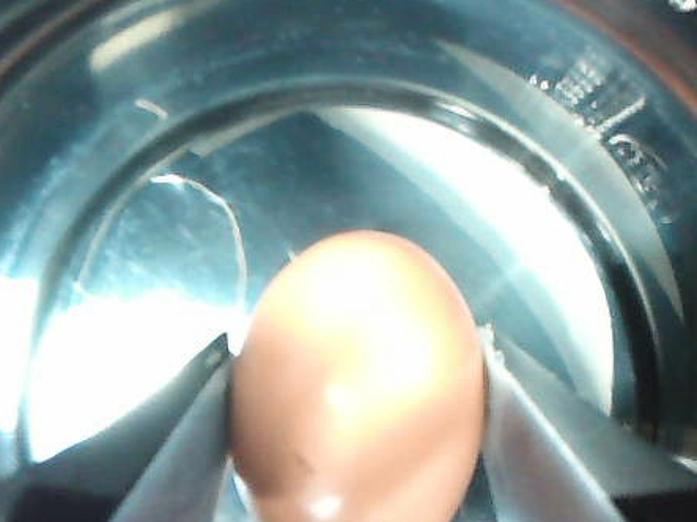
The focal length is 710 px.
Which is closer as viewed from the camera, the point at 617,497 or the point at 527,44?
the point at 617,497

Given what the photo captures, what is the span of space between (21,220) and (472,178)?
109mm

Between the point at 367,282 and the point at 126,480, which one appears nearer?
the point at 126,480

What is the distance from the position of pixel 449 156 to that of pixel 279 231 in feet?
0.159

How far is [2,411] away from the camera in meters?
0.165

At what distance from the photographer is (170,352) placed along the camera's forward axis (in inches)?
7.19

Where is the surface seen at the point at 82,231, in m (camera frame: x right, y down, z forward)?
(-0.064, -0.007, 0.173)

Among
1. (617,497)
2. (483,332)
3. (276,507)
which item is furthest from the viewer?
(483,332)

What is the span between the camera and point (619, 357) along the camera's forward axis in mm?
180

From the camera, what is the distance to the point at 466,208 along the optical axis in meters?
0.185

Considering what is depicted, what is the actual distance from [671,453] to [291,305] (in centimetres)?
6.0

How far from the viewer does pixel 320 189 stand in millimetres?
184

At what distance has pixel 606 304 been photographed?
0.594 feet

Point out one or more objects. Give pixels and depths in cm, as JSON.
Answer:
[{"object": "brown-orange egg", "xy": [353, 312], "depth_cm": 11.6}]

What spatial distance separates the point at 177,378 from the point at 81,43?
0.071 meters

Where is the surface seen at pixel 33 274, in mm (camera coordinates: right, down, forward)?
(-73, 3, 168)

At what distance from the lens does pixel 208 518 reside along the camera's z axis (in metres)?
0.128

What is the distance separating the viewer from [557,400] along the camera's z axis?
117 millimetres
